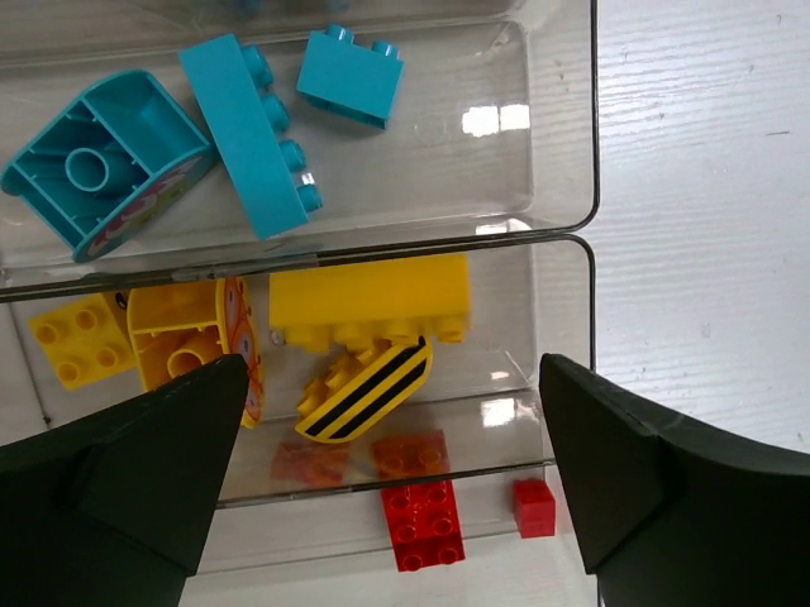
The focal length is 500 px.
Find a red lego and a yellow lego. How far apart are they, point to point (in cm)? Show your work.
Red lego: at (535, 508), depth ≈ 22.4 cm
Yellow lego: at (395, 300), depth ≈ 16.6 cm
Gap in the image plane ≈ 11.3 cm
Depth gap = 22.4 - 16.6 = 5.8 cm
Total distance = √(gap in the image plane² + depth gap²) = √(11.3² + 5.8²) = 12.7 cm
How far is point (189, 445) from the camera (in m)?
0.11
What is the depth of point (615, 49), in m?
0.19
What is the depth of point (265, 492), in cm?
16.8
